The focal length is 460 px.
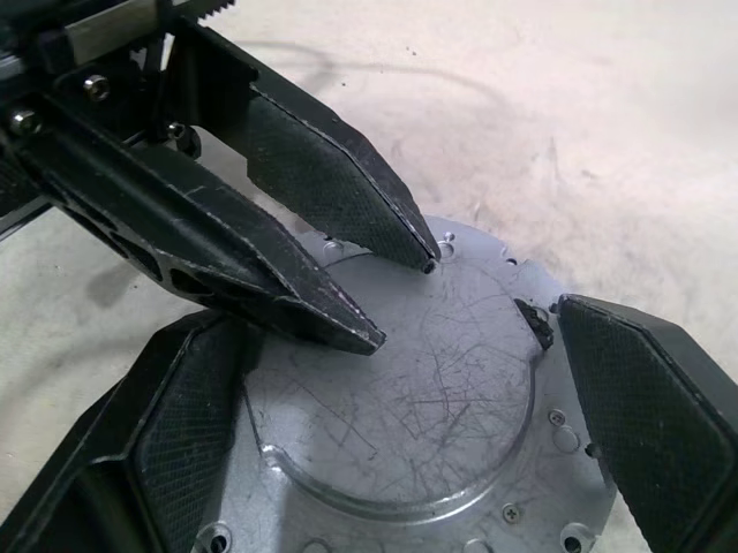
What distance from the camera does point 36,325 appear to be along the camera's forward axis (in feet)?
0.39

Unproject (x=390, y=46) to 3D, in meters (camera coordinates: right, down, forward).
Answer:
(0.013, -0.112, 0.219)

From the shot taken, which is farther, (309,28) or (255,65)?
(309,28)

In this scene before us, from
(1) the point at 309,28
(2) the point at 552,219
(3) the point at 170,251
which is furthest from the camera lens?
(1) the point at 309,28

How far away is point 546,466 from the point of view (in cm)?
8.3

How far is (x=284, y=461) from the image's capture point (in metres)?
0.08

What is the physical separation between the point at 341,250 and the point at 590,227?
0.302ft

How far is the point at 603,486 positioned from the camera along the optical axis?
0.08 metres

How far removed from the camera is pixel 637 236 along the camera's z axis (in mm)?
151

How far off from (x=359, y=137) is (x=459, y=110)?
11.2 cm

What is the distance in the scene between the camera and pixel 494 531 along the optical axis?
0.08 m

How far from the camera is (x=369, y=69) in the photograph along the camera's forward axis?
0.21 m

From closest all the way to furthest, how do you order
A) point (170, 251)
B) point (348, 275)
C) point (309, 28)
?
point (170, 251)
point (348, 275)
point (309, 28)

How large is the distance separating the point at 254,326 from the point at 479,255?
0.184 ft

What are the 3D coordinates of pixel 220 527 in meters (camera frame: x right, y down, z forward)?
(-0.024, 0.043, 0.078)

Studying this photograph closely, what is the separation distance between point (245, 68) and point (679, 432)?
0.10 metres

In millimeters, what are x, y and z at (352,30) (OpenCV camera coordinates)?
(-5, -123, 226)

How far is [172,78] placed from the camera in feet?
0.34

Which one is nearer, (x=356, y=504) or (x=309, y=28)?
(x=356, y=504)

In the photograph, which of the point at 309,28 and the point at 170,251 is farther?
the point at 309,28

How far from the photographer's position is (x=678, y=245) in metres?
0.15

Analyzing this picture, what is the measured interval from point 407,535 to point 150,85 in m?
0.10

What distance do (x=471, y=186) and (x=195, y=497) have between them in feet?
0.43
